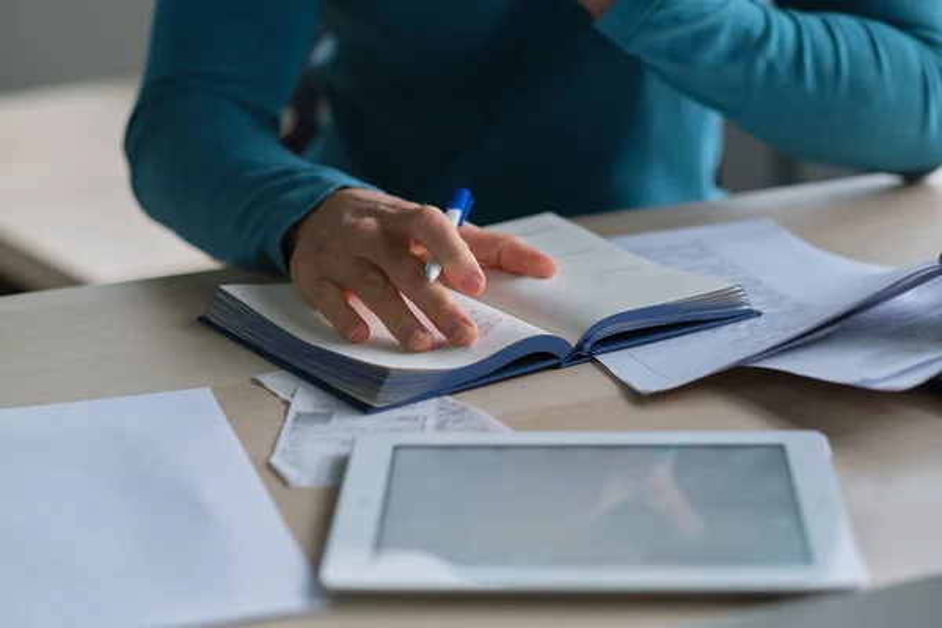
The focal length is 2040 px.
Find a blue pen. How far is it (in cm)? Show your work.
Position in the image: (456, 220)
Opposite edges: (429, 280), (467, 190)
Size in the image = √((467 - 429)² + (280 - 190)²) = 98 px
True size ≈ 5.7 cm
Distance = focal length · true size / size in the image = 2040 · 5.7 / 98 = 118.7 cm
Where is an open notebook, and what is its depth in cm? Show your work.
Position in the image: (503, 317)
Opposite edges: (206, 322), (738, 289)
Size in the image = √((738 - 206)² + (322 - 289)²) = 533 px
True size ≈ 29.0 cm
Distance = focal length · true size / size in the image = 2040 · 29.0 / 533 = 111.0 cm
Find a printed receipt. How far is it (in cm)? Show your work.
Position in the image: (343, 424)
Opposite edges: (280, 434), (500, 421)
Size in the image = √((500 - 280)² + (434 - 421)²) = 220 px
True size ≈ 11.0 cm
Distance = focal length · true size / size in the image = 2040 · 11.0 / 220 = 102.0 cm
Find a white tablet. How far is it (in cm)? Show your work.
Position in the image: (594, 512)
Opposite edges: (335, 517), (843, 512)
Size in the image = √((843 - 335)² + (517 - 512)²) = 508 px
True size ≈ 22.6 cm
Distance = focal length · true size / size in the image = 2040 · 22.6 / 508 = 90.8 cm
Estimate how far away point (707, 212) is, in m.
1.33
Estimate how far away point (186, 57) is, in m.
1.34
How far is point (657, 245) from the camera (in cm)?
124.9
